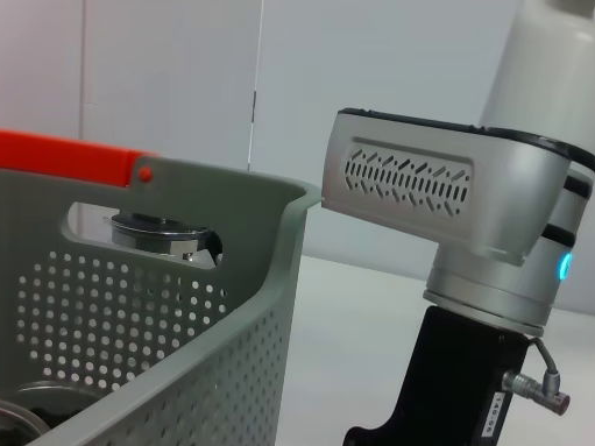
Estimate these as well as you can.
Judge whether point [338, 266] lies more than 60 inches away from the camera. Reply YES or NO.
NO

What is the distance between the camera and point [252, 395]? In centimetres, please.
32.8 centimetres

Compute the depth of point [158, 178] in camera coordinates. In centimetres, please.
43.1 centimetres

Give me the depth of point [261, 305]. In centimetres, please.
29.8 centimetres

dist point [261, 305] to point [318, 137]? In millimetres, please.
650 millimetres

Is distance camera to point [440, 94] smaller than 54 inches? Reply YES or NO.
YES

